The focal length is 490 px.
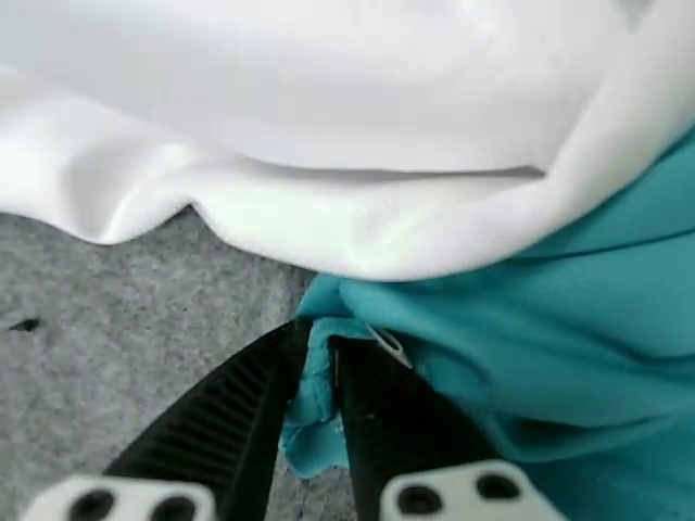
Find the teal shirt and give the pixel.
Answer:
[566,335]

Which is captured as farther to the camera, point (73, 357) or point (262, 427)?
point (73, 357)

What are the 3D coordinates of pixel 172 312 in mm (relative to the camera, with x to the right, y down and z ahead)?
(-41, 14, 124)

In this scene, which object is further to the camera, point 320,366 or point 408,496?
point 320,366

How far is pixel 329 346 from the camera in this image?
11.6cm

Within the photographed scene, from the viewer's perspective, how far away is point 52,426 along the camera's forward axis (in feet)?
0.435

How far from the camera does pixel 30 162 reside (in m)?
0.108

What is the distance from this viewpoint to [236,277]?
0.121m

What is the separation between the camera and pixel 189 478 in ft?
0.263

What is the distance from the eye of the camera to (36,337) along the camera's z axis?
0.128 m

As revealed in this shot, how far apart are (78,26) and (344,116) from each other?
0.063 m

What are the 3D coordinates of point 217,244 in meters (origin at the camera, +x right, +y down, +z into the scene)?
(-0.028, -0.002, 0.120)

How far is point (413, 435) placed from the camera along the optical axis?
0.089m

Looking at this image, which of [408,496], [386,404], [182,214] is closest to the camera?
[408,496]

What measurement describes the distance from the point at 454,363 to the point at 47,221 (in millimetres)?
97

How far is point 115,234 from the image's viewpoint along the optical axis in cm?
11.3

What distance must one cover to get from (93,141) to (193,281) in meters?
0.039

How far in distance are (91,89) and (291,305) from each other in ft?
0.225
